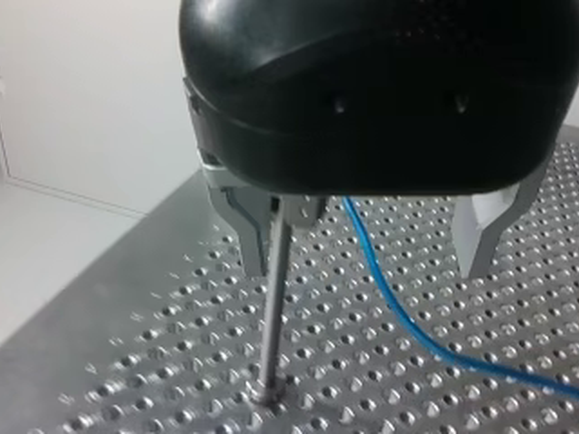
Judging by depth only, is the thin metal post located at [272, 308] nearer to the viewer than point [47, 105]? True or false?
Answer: true
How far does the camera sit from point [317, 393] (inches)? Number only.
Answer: 10.8
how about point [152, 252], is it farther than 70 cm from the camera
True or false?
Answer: false
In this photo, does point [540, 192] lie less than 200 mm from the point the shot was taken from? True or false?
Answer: false
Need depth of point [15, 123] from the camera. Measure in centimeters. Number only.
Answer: 155.4
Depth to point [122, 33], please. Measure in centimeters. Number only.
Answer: 131.3
